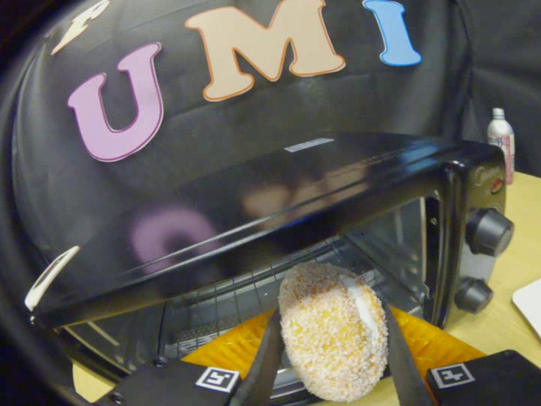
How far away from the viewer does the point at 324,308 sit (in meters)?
0.104

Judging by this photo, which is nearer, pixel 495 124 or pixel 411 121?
pixel 495 124

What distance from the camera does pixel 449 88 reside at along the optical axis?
1.836 ft

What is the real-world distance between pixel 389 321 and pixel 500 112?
53.1 centimetres

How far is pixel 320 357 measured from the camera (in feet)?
0.293

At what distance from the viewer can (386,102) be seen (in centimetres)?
55.8

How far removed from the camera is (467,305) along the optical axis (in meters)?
0.126

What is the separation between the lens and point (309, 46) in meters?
0.474

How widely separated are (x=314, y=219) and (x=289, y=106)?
20.32 inches

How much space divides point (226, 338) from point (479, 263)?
0.557 feet

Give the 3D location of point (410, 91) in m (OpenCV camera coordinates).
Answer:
(0.370, -0.379, 0.552)

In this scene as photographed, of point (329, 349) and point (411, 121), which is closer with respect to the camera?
point (329, 349)

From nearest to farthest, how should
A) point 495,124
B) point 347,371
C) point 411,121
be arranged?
point 347,371, point 495,124, point 411,121

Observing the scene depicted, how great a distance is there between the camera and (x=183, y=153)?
532 mm

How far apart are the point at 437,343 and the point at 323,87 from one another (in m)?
0.599

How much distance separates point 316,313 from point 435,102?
0.789m

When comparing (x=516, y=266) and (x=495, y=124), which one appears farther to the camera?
(x=495, y=124)

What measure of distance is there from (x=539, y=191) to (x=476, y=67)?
0.645 m

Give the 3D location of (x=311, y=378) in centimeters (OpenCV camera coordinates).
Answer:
(1.2, 9.5, 8.7)

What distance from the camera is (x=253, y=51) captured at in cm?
46.3

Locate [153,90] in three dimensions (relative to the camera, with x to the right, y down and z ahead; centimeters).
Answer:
(-29.0, -29.1, 46.3)

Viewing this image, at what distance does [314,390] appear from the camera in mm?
87

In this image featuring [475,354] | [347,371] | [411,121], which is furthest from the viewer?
[411,121]
